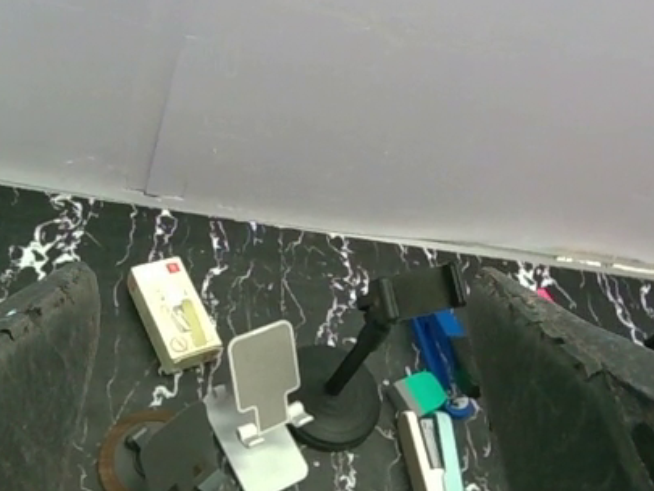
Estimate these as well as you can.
<question>If I'm looking through this camera, how far away is pixel (480, 335)? Roughly is fine. Tell me briefly.</question>
<answer>It's about 144 mm away.</answer>
<question>If I'm looking through this camera, how far away is pixel (572, 443)? Roughly is fine. Tell me briefly.</question>
<answer>It's about 99 mm away.</answer>
<question>If I'm looking through this camera, how far away is pixel (100, 36)? Roughly is fine. Tell me briefly.</question>
<answer>It's about 637 mm away.</answer>
<question>If I'm looking through this camera, how far away is pixel (149, 196)? Roughly is fine. Tell me briefly.</question>
<answer>It's about 808 mm away.</answer>
<question>If I'm looking through this camera, how far away is pixel (212, 244)? Roughly is fine. Tell me briefly.</question>
<answer>It's about 801 mm away.</answer>
